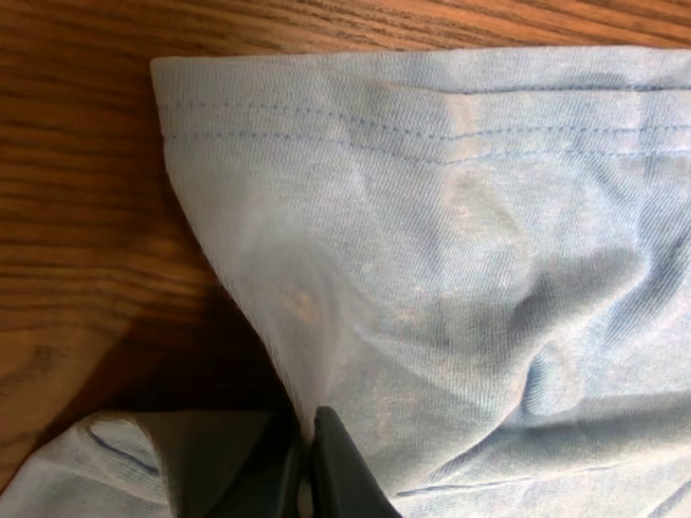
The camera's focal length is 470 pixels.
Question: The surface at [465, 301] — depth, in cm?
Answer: 12.7

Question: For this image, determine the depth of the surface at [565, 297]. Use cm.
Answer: 13.0

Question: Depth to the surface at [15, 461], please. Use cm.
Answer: 11.3

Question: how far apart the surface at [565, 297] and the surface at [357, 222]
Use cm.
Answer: 6.1

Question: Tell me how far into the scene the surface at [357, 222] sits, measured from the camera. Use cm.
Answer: 11.5

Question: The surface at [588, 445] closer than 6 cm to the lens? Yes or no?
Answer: no

